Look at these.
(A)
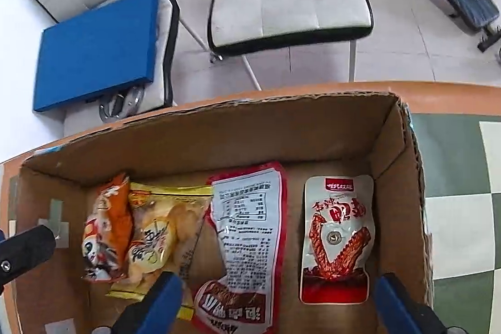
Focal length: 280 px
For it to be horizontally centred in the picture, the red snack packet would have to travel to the left.
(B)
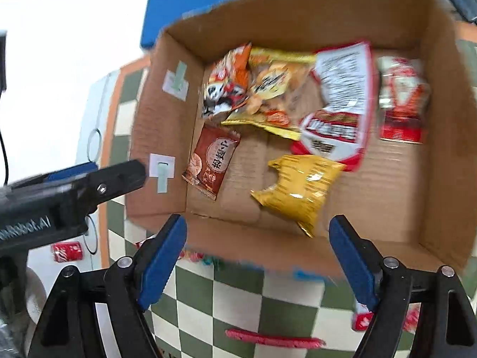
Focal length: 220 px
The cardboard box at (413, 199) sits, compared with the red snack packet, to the right in the photo.
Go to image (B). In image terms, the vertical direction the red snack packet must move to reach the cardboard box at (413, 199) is down.
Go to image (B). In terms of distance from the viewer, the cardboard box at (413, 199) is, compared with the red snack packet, closer.
